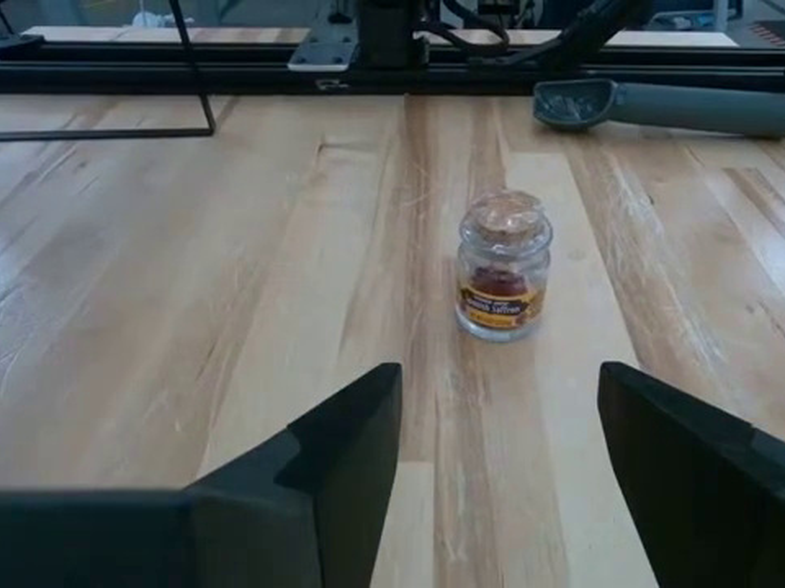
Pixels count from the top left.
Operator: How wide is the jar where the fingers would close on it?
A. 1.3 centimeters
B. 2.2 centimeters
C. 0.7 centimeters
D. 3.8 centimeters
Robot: D
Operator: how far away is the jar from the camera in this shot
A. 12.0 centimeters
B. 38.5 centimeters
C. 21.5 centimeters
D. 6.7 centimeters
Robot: C
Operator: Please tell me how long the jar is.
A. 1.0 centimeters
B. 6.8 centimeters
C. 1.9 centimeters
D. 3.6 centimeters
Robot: B
